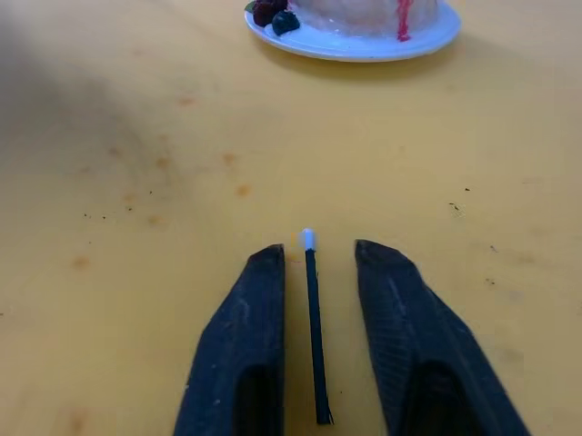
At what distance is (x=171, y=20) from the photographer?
0.220m

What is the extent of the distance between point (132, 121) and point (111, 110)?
14mm

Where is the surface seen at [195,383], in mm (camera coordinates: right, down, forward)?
(-17, 29, 61)

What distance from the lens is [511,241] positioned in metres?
0.108

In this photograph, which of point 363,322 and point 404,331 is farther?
point 363,322

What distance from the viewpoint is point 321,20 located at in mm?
180

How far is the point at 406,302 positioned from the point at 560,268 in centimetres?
6.2

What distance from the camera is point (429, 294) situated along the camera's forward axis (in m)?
0.075

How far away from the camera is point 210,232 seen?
0.111m

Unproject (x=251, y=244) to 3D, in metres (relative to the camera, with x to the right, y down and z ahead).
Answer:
(-0.012, 0.009, 0.107)

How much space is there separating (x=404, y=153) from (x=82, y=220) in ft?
0.382

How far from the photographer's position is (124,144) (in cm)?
14.0

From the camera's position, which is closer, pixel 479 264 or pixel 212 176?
pixel 479 264

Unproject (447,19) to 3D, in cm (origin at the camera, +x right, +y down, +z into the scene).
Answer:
(8.6, -10.9, 19.3)

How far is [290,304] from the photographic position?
94mm

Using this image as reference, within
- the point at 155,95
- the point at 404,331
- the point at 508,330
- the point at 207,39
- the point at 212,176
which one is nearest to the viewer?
the point at 404,331

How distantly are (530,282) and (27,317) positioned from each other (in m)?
0.137

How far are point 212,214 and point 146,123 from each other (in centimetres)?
6.2

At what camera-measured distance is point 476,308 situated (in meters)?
0.093

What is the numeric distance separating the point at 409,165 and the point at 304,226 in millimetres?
49

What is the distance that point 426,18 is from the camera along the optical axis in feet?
0.591

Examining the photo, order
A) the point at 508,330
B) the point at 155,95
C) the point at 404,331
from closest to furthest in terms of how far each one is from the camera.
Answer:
1. the point at 404,331
2. the point at 508,330
3. the point at 155,95

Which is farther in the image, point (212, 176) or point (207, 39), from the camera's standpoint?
point (207, 39)
